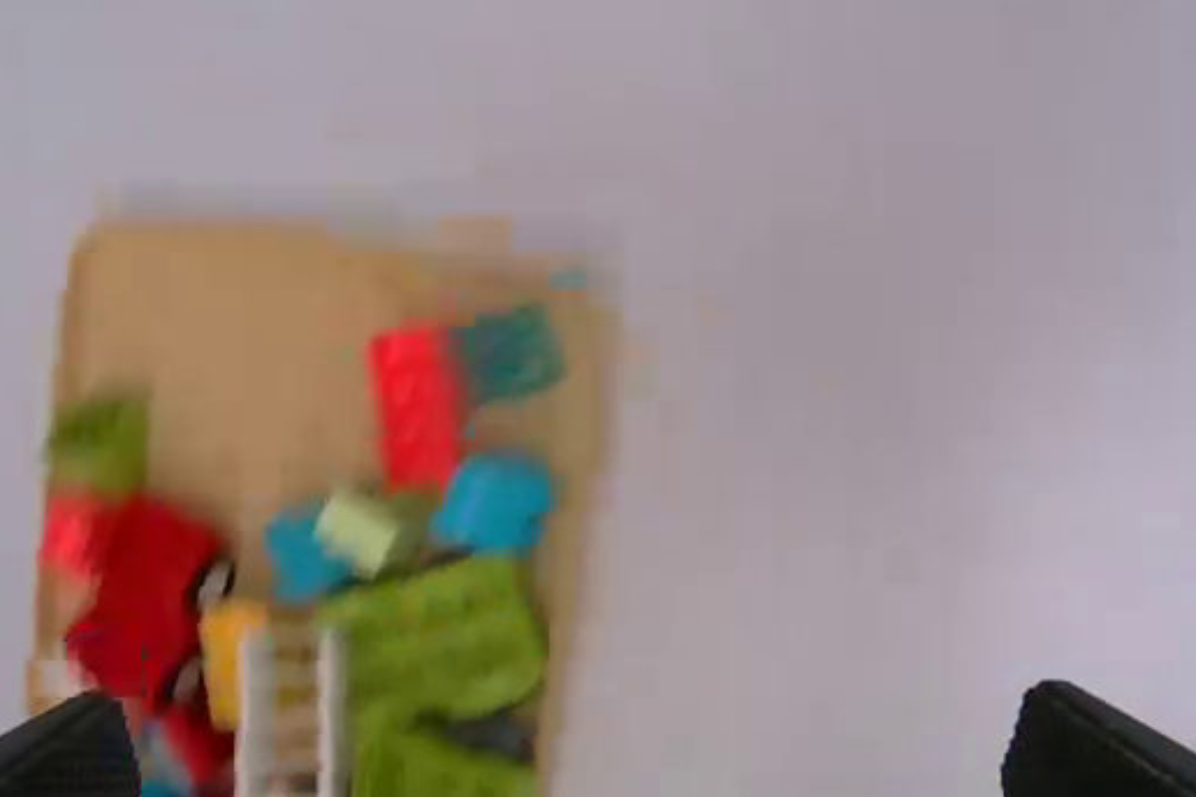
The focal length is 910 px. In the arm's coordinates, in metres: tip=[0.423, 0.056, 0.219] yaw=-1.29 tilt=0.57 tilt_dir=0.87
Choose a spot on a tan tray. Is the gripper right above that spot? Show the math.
Tan tray: at (249, 306)
Where the gripper would land: (804, 511)
Gap right in the picture ≈ -0.234 m
Gap up in the picture ≈ 0.084 m
Picture right, in the arm's axes = (cos(yaw), sin(yaw)) = (cos(-1.29), sin(-1.29)) = (0.277, -0.961)
Picture up, in the arm's axes = (-sin(yaw), cos(yaw)) = (0.961, 0.277)
Move = gap right · picture right + gap up · picture up = -0.234 · (0.277, -0.961) + 0.084 · (0.961, 0.277) = (0.016, 0.248) m
Target = tip + move = (0.423, 0.056) + (0.016, 0.248) = (0.439, 0.304) m
Length of the move = √(0.016² + 0.248²) = 0.249 m
Lined up (within 0.02 m)? 0.249 ≥ 0.02, so no
